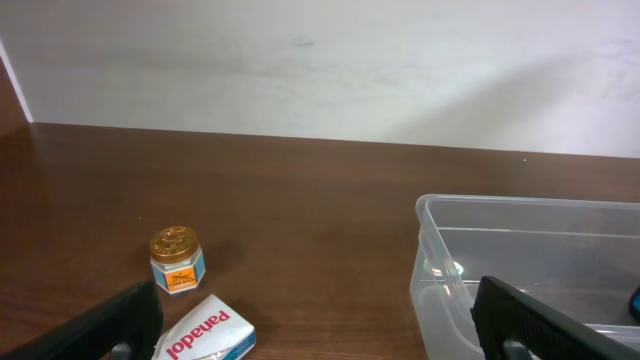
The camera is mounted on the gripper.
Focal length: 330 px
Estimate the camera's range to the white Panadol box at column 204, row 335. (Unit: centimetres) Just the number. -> 23
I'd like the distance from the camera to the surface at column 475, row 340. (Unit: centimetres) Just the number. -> 18
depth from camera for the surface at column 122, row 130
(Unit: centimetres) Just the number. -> 60
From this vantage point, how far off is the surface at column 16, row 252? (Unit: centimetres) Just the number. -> 32
